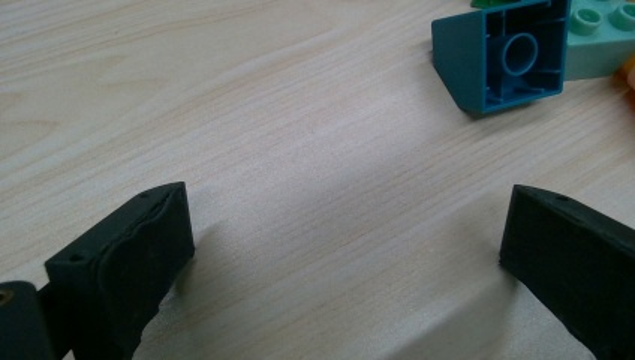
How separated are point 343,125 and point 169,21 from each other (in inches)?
3.65

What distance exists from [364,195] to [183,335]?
6.5cm

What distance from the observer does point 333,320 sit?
0.088 metres

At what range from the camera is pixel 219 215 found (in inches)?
3.99

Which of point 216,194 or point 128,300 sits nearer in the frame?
point 128,300

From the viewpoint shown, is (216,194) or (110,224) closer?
(110,224)

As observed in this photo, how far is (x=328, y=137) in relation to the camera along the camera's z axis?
114 millimetres

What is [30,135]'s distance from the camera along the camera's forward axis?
115 mm

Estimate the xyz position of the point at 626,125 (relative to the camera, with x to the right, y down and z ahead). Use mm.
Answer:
(111, -20, 116)

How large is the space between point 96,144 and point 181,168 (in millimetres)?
33

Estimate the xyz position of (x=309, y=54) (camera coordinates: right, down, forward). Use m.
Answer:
(-0.003, -0.051, 0.132)

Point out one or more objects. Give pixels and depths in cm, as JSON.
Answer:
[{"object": "teal brick", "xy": [503, 56], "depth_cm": 10.5}]

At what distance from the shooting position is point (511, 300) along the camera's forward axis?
9.0 cm

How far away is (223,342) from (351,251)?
0.139ft

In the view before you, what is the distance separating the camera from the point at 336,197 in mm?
104

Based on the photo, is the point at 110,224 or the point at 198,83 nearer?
the point at 110,224

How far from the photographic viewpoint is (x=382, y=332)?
0.284 ft

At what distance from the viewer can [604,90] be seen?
124mm
